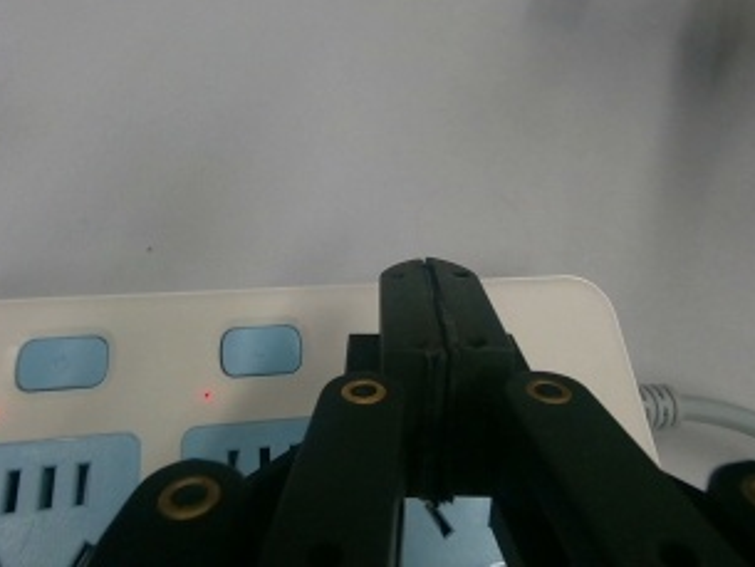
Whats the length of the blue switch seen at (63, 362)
2 cm
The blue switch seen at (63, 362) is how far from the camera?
12 cm
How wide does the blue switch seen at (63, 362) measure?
1 cm
